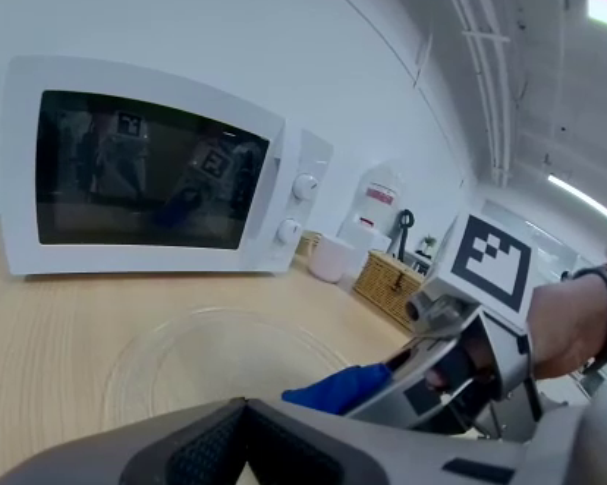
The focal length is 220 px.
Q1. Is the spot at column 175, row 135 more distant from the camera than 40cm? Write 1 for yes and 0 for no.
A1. 0

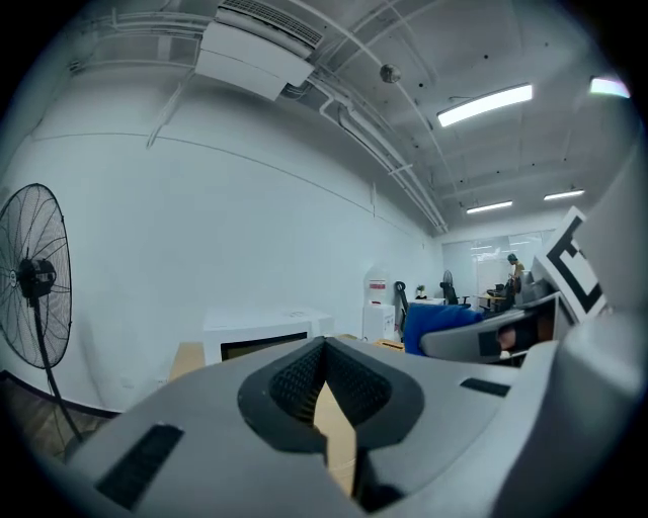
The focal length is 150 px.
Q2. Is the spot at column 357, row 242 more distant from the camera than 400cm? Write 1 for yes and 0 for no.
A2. 0

